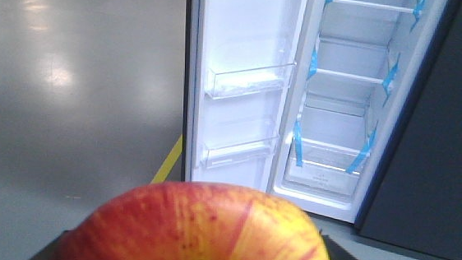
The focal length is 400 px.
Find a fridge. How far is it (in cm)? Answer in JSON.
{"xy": [309, 68], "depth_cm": 146.4}
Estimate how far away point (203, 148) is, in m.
1.382
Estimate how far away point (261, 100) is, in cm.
134.9
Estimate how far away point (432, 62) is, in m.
1.198
